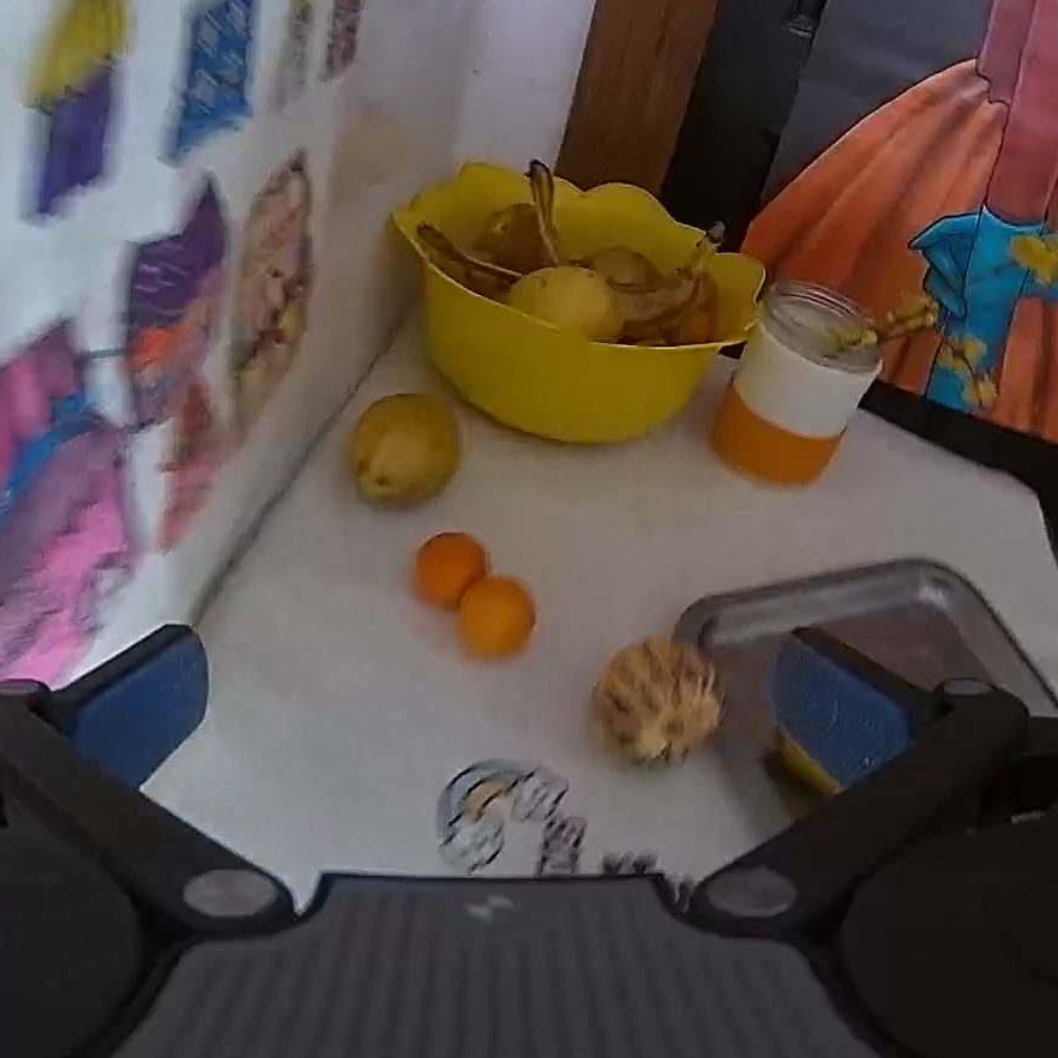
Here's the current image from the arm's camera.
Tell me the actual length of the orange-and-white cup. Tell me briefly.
The true length of the orange-and-white cup, not its pixel size, is 11.7 centimeters.
